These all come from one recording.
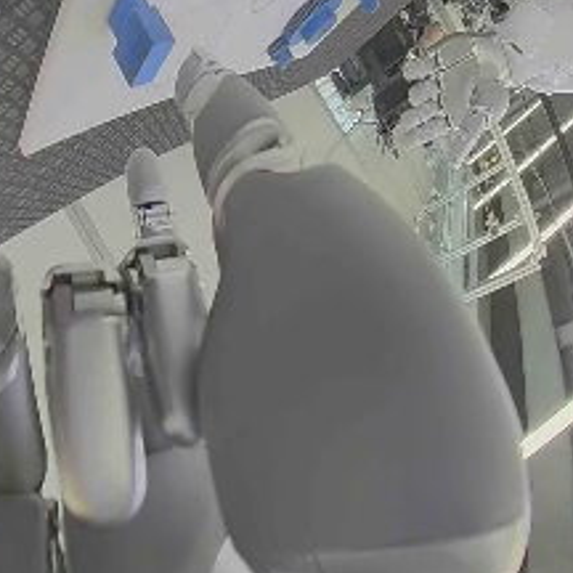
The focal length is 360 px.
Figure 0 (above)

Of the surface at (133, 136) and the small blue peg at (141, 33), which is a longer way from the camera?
the surface at (133, 136)
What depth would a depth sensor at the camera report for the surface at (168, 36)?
0.113 m
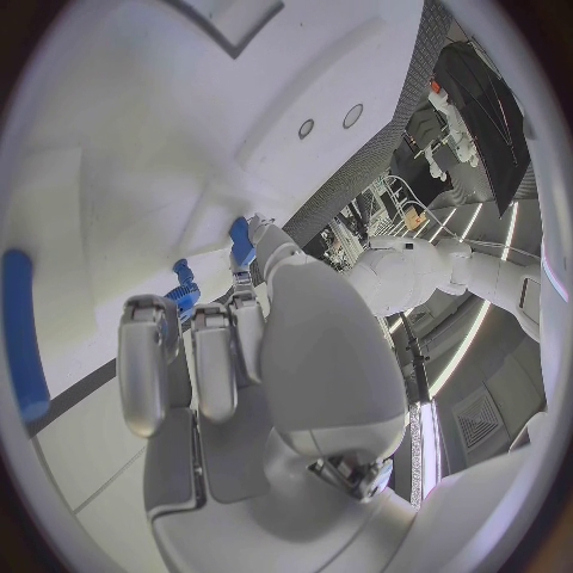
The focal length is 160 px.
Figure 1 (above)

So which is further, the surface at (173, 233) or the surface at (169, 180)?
the surface at (173, 233)
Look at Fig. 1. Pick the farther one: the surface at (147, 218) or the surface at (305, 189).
the surface at (305, 189)
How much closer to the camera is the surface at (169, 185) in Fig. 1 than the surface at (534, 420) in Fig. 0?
2.319 m
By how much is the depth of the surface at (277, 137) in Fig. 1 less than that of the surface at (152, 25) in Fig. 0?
0.029 m
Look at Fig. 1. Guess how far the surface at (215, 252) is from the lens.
0.156 m
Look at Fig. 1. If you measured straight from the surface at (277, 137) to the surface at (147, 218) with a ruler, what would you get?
0.081 m
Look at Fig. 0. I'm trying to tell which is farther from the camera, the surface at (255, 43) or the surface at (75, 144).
the surface at (255, 43)
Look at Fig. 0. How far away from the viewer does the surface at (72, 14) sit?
0.098 m
